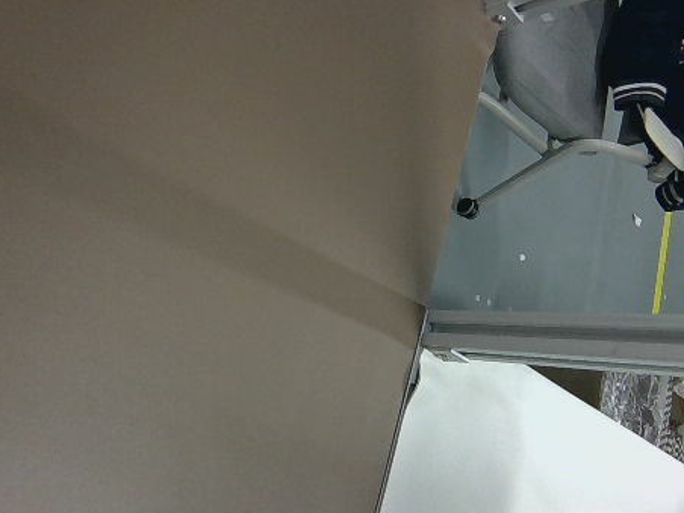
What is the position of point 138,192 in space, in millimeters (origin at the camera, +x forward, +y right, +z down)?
(368, -107, -34)

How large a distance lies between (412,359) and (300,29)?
0.793ft

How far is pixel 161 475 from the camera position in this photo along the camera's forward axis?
14.52 inches

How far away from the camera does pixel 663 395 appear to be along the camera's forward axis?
1.668 meters

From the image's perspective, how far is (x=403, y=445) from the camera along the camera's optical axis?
0.503 metres

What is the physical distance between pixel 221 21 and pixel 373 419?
0.898 feet

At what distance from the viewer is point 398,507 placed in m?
0.497

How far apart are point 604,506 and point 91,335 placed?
56.3cm

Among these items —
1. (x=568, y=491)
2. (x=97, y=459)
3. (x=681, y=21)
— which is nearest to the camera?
(x=97, y=459)

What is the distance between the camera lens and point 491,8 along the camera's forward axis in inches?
23.28

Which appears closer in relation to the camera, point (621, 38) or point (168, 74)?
point (168, 74)

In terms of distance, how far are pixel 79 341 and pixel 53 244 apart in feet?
0.160

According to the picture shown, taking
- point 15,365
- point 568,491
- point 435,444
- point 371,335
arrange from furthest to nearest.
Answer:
1. point 568,491
2. point 435,444
3. point 371,335
4. point 15,365

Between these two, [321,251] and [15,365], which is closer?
[15,365]

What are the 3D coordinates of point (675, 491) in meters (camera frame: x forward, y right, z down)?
(0.822, 0.390, 0.274)

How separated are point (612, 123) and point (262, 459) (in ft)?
4.665

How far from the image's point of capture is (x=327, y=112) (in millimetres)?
464

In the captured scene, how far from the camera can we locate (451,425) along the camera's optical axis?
0.541 m

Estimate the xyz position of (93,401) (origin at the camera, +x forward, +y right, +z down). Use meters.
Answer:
(0.346, -0.123, 0.071)

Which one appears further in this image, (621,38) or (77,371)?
(621,38)

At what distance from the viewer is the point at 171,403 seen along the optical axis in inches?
14.79

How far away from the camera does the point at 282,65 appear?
441mm

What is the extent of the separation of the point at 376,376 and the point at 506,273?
1568mm
